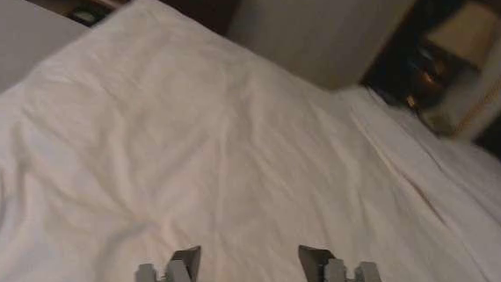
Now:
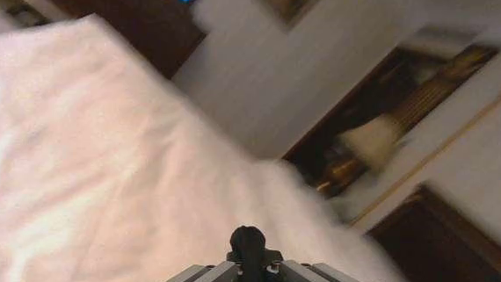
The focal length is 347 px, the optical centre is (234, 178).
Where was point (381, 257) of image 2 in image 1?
[498, 161]
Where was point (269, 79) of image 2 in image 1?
[327, 0]
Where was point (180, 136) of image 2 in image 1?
[258, 85]
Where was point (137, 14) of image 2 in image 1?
out of view
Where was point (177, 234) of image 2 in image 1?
[285, 176]
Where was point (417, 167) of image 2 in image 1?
out of view
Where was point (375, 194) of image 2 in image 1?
[479, 93]
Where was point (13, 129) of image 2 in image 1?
[122, 116]
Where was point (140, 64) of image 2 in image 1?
[199, 26]
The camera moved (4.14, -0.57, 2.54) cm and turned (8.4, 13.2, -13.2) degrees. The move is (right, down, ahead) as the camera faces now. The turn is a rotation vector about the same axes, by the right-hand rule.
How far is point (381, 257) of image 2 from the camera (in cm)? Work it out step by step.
Match in image 1: (498, 161)
Lens distortion: small
Corrected for the turn = (498, 161) rotated by (-8.4, -13.2, 13.2) degrees = (384, 256)
Parallax in x = 384 - 381 = 3 px, too small to triangulate
Estimated depth ~ 211.6 cm
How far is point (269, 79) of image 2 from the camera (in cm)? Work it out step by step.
Match in image 1: (327, 0)
Lens distortion: small
Corrected for the turn = (327, 0) rotated by (-8.4, -13.2, 13.2) degrees = (271, 80)
Parallax in x = 271 - 269 = 2 px, too small to triangulate
Estimated depth ~ 350.4 cm
